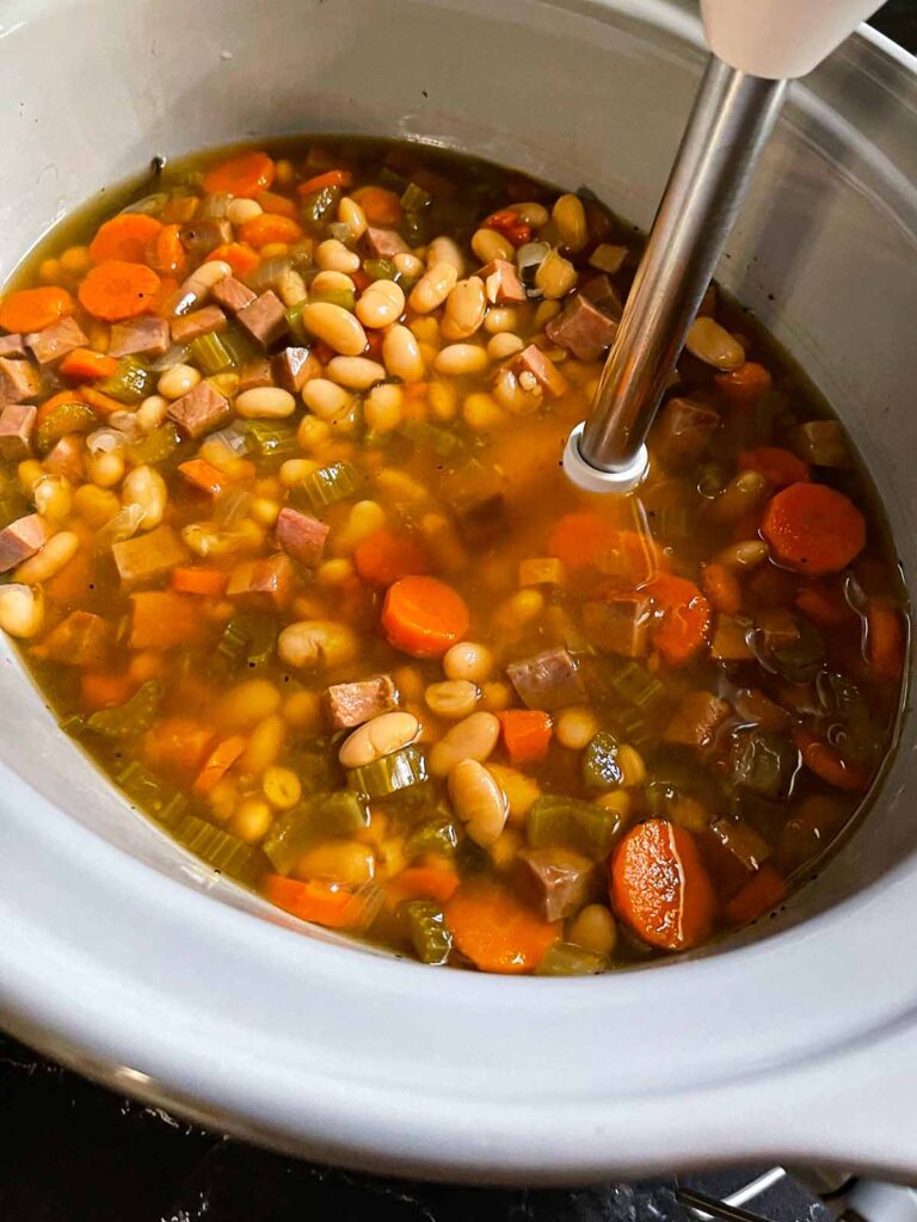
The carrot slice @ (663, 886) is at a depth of 360 millimetres.
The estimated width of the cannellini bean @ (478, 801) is 11 millimetres.
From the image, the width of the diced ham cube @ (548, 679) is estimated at 14 millimetres.
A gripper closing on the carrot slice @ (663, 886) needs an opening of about 28 millimetres.
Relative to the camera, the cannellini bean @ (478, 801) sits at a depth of 363 millimetres.
